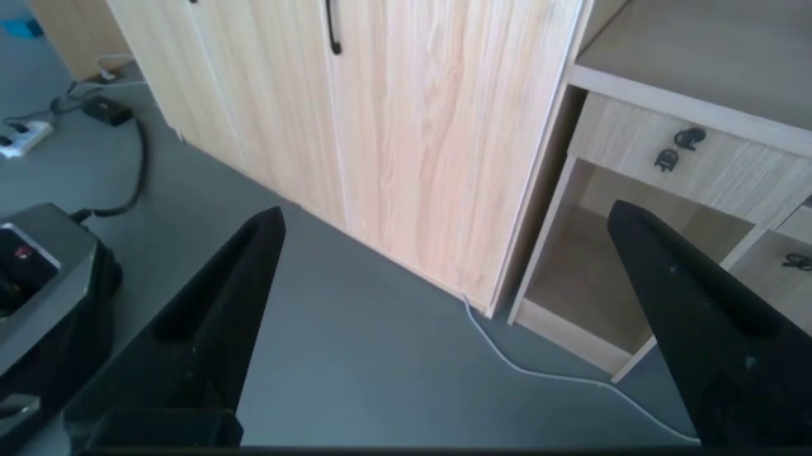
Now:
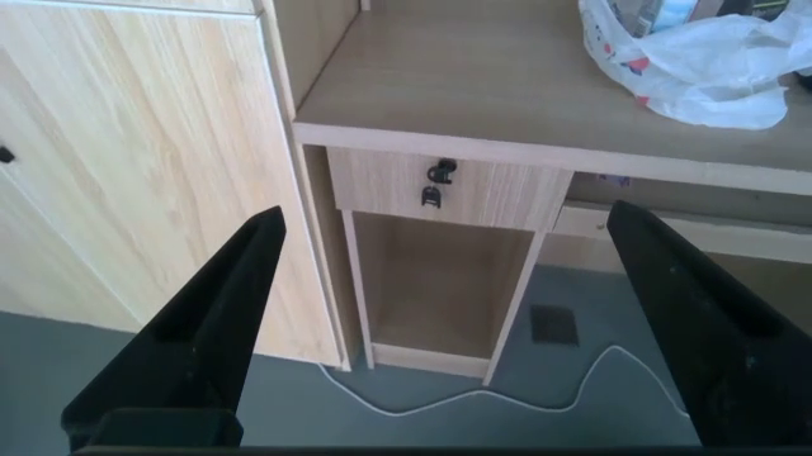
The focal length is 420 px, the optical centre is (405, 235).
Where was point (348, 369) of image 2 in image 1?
[489, 316]
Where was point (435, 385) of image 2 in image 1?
[564, 361]
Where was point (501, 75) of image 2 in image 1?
[777, 69]
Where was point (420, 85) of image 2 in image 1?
[691, 62]
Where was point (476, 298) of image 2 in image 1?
[634, 297]
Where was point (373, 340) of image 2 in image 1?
[526, 295]
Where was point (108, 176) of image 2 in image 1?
[396, 81]
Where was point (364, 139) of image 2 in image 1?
[631, 92]
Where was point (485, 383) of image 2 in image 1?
[614, 380]
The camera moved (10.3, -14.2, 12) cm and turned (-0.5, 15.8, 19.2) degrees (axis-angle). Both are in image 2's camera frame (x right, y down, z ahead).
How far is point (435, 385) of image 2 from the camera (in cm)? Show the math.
In image 1: (564, 361)
Lens distortion: small
Corrected for the turn = (564, 361) rotated by (0.5, -15.8, -19.2) degrees = (472, 312)
Disparity in y = 312 - 385 = -73 px
Pixels from centre = 312 - 235 = 77 px
Depth = (focal length * move down - pixels from centre * move ahead) / disparity = (420 * (-14.2) - 77 * 12) / (-73) = (-5964 - 924) / (-73) = -6888 / (-73) = 94.4 cm
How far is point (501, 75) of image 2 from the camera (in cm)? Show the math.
In image 1: (777, 69)
Lens distortion: small
Corrected for the turn = (777, 69) rotated by (0.5, -15.8, -19.2) degrees = (550, 12)
Disparity in y = 12 - 75 = -63 px
Pixels from centre = 12 - 235 = -223 px
Depth = (focal length * move down - pixels from centre * move ahead) / disparity = (420 * (-14.2) - (-223) * 12) / (-63) = (-5964 - (-2676)) / (-63) = -3288 / (-63) = 52.2 cm
